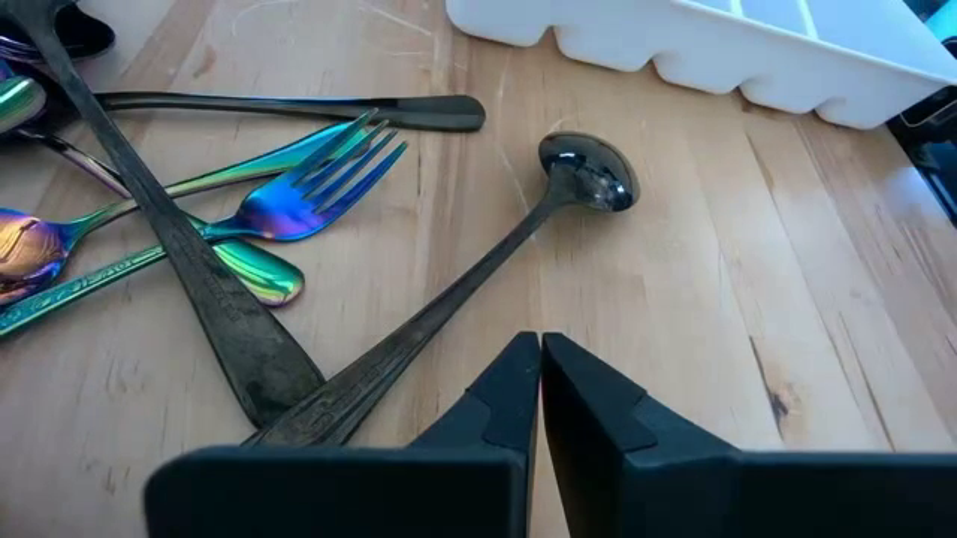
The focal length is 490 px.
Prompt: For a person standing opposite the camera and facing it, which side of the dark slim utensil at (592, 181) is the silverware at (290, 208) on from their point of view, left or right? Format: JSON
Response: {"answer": "right"}

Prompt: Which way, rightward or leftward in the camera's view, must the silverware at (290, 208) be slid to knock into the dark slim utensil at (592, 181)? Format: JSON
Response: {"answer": "rightward"}

